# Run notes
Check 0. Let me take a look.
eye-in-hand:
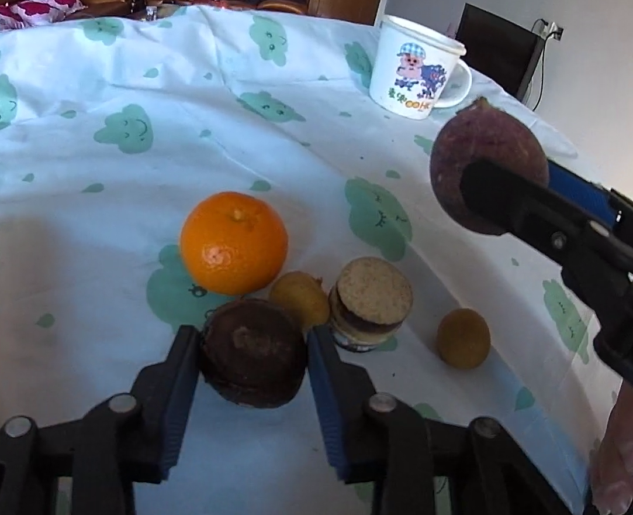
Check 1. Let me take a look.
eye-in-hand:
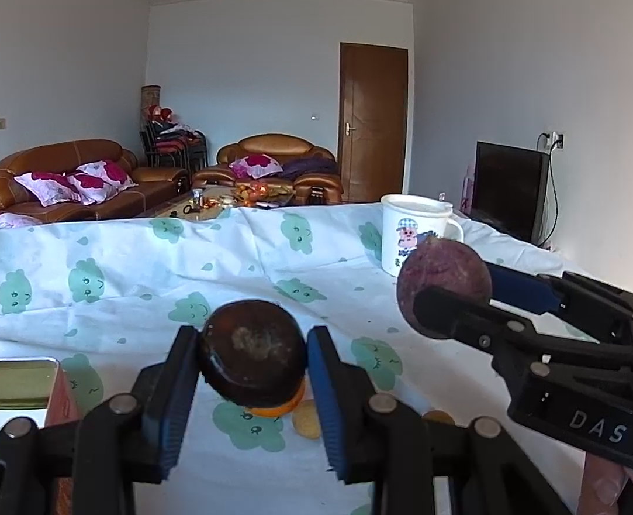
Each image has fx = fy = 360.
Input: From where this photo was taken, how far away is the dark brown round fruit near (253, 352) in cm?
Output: approx. 10.6 cm
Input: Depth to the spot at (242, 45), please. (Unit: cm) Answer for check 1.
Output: approx. 388.8 cm
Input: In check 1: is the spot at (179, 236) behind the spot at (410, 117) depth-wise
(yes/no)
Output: no
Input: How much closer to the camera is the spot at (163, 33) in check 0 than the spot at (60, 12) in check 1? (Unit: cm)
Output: 186.3 cm
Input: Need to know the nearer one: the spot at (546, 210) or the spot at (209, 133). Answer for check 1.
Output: the spot at (546, 210)
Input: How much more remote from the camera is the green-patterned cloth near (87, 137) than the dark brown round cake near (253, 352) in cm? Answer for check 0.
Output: approx. 9.8 cm
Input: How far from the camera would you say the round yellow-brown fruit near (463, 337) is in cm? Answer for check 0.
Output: approx. 15.2 cm
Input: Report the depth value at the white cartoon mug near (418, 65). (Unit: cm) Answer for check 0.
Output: approx. 31.2 cm
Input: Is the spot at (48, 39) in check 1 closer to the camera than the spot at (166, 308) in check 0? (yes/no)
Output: no
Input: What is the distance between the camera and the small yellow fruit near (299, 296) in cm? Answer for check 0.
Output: approx. 13.7 cm
